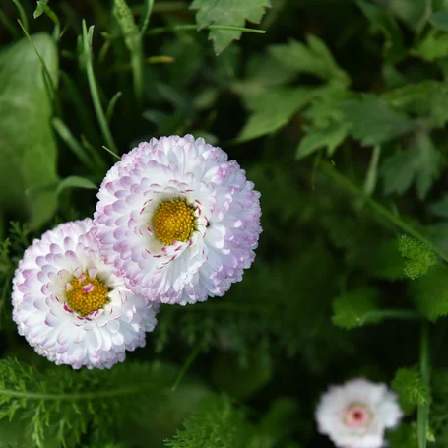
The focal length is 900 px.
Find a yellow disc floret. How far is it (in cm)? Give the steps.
Location: (173, 222)
Endpoints: (163, 243), (183, 200)
Apparent span = sqrt((183 - 163)**2 + (243 - 200)**2) = 47 px
Real span ~ 1.2 cm
Distance = focal length * real span / apparent span = 900 * 1.2 / 47 = 23.0 cm
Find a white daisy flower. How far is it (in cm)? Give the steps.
Location: (178, 220)
Endpoints: (133, 151), (224, 292)
Apparent span = sqrt((224 - 133)**2 + (292 - 151)**2) = 168 px
Real span ~ 4.0 cm
Distance = focal length * real span / apparent span = 900 * 4.0 / 168 = 21.4 cm
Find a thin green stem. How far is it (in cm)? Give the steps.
Location: (95, 87)
Endpoints: (83, 21), (110, 149)
Apparent span = sqrt((110 - 83)**2 + (149 - 21)**2) = 131 px
Real span ~ 3.5 cm
Distance = focal length * real span / apparent span = 900 * 3.5 / 131 = 24.0 cm
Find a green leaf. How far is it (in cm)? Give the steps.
Location: (15, 132)
Endpoints: (11, 213), (19, 41)
Apparent span = sqrt((19 - 11)**2 + (213 - 41)**2) = 172 px
Real span ~ 5.1 cm
Distance = focal length * real span / apparent span = 900 * 5.1 / 172 = 26.7 cm
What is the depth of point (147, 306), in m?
0.225
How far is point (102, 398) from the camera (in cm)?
25.4
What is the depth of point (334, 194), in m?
0.294
